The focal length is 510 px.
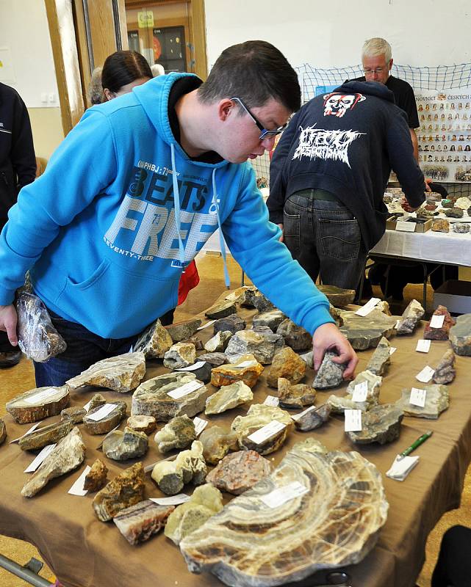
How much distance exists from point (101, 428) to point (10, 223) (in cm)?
58

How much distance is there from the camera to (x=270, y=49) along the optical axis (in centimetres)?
118

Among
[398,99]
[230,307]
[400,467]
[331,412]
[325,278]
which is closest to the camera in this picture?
[400,467]

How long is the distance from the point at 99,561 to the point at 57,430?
41cm

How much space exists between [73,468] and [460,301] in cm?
300

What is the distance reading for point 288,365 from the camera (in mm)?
1541

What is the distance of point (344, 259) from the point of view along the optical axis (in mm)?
2707

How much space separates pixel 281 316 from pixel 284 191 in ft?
4.18

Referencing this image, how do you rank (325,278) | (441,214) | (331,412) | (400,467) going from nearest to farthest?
(400,467), (331,412), (325,278), (441,214)

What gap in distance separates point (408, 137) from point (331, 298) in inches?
41.2

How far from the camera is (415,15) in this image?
4.76 metres

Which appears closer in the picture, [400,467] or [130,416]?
[400,467]

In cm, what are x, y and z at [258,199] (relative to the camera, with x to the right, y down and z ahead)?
(7, -30, 164)

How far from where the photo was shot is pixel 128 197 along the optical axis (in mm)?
1339

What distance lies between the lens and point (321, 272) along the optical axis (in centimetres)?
283

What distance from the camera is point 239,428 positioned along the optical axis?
1.26 m

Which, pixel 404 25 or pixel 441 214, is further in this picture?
pixel 404 25

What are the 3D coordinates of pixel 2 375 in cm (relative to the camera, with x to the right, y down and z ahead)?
(-157, 55, 344)

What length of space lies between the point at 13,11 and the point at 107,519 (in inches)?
247

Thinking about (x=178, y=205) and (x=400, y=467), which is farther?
(x=178, y=205)

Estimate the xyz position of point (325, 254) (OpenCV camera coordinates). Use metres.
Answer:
(0.48, -0.21, 2.72)

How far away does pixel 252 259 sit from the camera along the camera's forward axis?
1.67m

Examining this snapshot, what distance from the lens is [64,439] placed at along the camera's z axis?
49.0 inches
